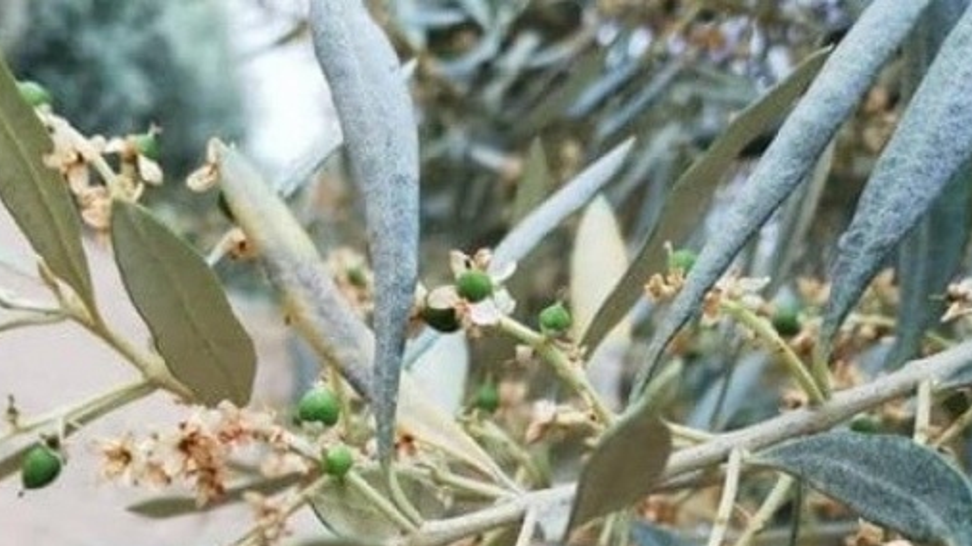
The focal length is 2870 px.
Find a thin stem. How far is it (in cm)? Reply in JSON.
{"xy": [714, 445], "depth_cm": 24.6}
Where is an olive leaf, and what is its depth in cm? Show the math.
Location: (326, 303)
Edges: (211, 142), (491, 476)
Apparent span = sqrt((491 - 211)^2 + (476 - 142)^2) = 436 px
True span: about 3.7 cm
Distance = focal length * true span / apparent span = 2870 * 3.7 / 436 = 24.4 cm
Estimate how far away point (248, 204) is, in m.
0.24
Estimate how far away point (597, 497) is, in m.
0.22
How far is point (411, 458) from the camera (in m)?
0.25
